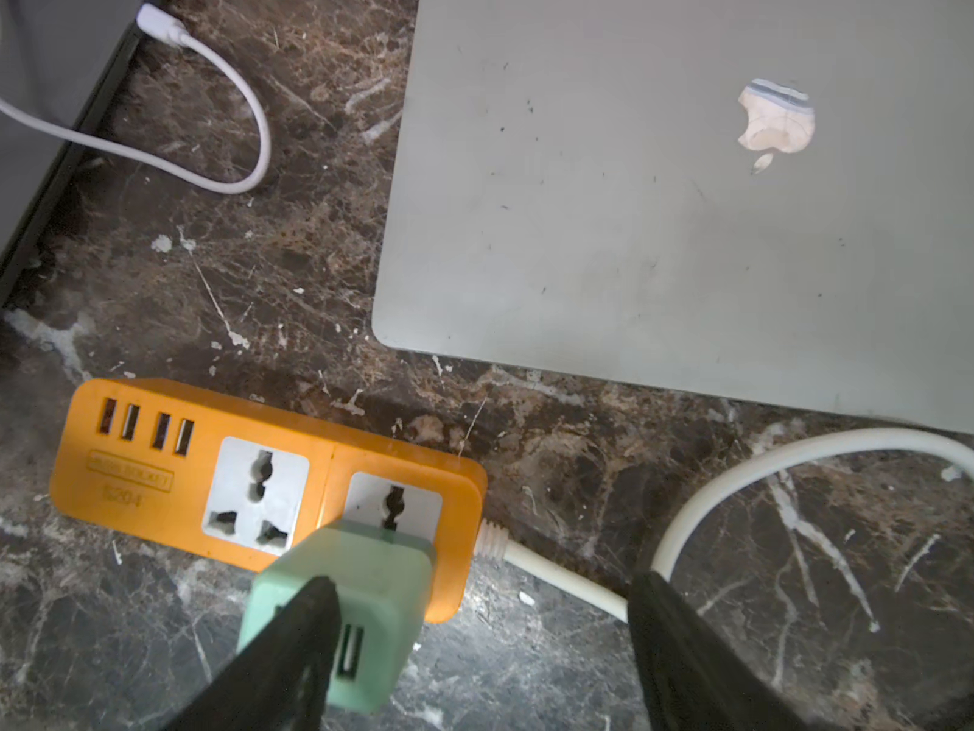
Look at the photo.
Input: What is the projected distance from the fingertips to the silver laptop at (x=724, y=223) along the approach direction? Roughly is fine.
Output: 11 centimetres
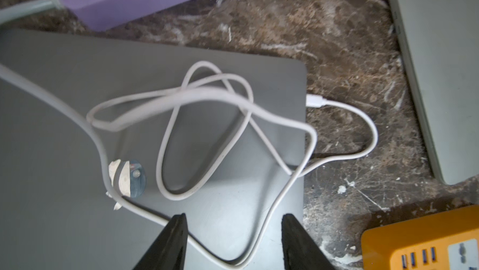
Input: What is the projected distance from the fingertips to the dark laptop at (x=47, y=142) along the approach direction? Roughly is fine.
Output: 5 centimetres
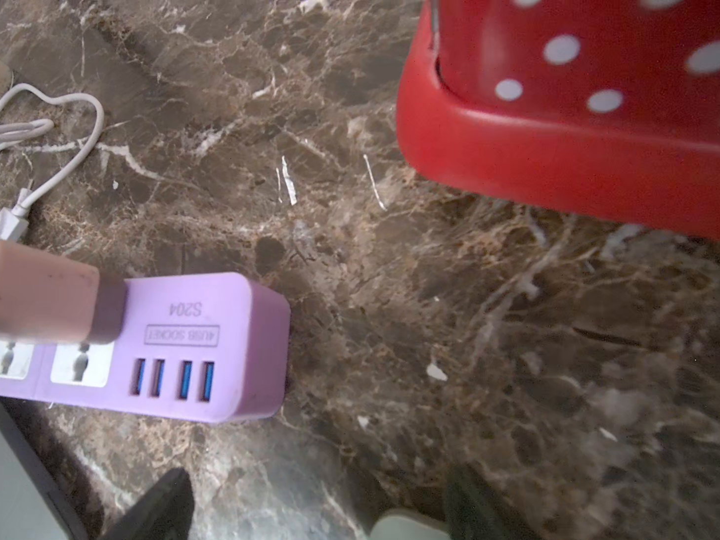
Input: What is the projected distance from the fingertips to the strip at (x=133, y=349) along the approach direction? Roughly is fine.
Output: 4 centimetres
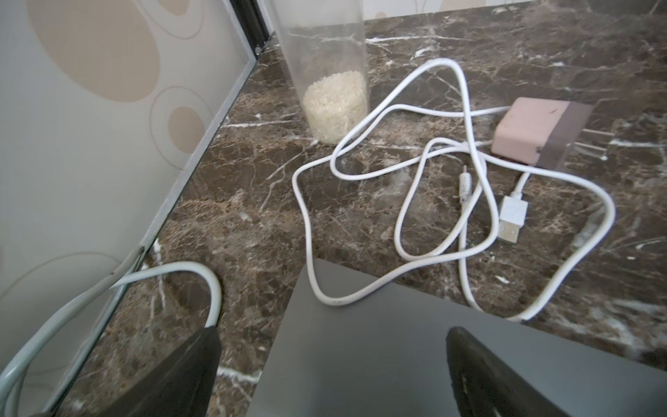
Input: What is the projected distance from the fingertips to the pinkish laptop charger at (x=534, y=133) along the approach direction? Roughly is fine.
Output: 10 centimetres
